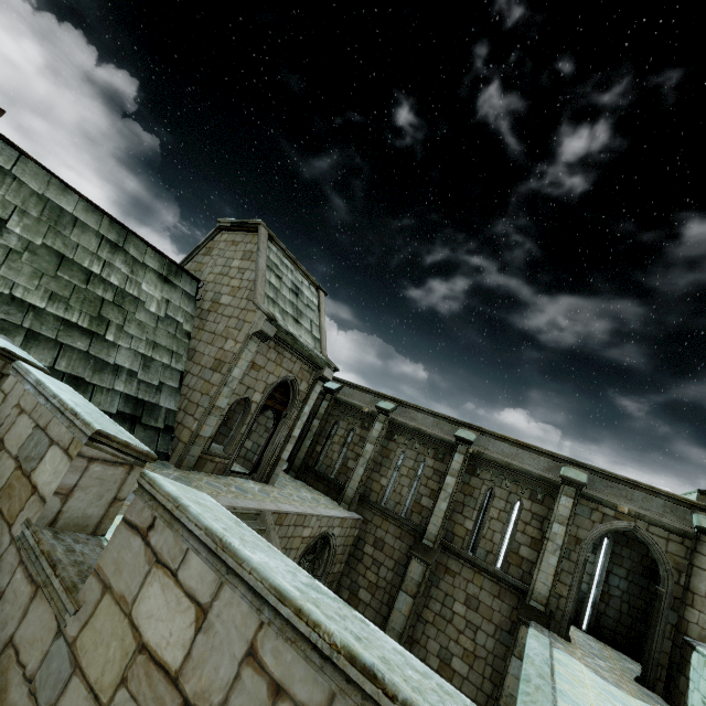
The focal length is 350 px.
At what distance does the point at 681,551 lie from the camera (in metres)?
10.2

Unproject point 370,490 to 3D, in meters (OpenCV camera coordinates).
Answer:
(0.74, 5.91, 15.19)

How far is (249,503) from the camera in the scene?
9.45 meters

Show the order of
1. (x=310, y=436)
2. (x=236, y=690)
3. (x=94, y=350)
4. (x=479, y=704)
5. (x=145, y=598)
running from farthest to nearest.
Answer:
(x=310, y=436) > (x=479, y=704) > (x=94, y=350) > (x=145, y=598) > (x=236, y=690)

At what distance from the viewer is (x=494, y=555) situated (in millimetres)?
12328

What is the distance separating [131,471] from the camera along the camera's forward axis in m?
3.34

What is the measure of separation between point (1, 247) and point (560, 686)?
1475 centimetres

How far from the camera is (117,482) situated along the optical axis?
325cm

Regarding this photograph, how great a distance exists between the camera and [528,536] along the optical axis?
12125 millimetres

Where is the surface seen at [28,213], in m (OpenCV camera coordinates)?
(-7.64, -3.28, 8.30)

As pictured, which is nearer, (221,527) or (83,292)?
(221,527)

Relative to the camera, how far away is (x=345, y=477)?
15.9 meters

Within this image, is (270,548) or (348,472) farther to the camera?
(348,472)

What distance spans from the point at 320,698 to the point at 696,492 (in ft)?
49.3

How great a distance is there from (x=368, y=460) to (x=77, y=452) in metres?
13.3

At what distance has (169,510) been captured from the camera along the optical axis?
2.23m

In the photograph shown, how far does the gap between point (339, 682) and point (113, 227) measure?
12284mm

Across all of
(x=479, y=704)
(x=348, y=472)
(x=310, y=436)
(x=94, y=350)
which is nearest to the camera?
(x=94, y=350)

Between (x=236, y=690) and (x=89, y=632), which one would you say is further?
(x=89, y=632)

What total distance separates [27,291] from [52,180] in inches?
130

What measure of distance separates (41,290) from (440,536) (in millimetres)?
14123

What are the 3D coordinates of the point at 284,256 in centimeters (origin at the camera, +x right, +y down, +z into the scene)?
(-271, -379, 1388)

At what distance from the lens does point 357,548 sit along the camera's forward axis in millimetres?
14359
